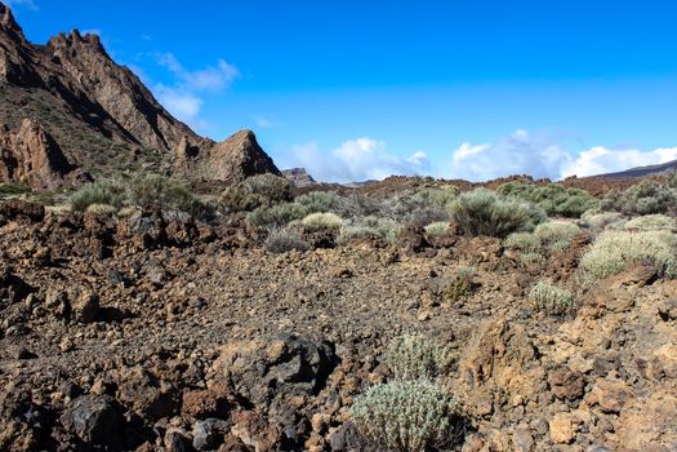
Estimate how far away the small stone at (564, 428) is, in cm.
432.2
